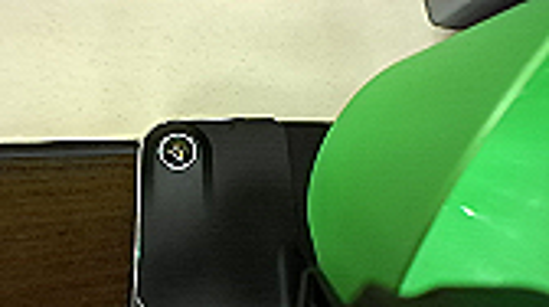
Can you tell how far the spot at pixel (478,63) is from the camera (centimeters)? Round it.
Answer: 9
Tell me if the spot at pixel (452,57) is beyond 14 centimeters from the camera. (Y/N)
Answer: N
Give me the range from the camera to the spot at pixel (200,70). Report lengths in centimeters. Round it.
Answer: 76
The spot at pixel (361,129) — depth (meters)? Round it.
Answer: 0.12
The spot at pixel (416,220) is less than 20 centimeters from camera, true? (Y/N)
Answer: Y
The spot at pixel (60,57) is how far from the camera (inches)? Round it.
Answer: 27
